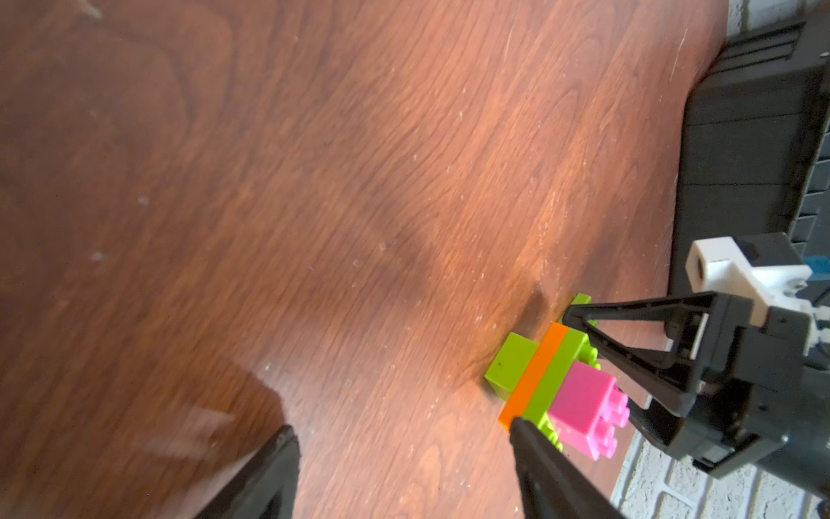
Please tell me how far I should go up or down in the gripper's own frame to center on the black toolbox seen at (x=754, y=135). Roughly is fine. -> up 68 mm
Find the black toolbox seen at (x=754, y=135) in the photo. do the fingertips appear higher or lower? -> lower
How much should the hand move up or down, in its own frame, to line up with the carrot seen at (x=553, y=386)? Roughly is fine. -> down 35 mm
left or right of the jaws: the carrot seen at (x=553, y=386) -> right
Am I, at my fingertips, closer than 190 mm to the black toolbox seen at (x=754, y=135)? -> no
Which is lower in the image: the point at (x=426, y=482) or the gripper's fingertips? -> the point at (x=426, y=482)
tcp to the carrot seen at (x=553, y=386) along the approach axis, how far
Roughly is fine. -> 49 mm
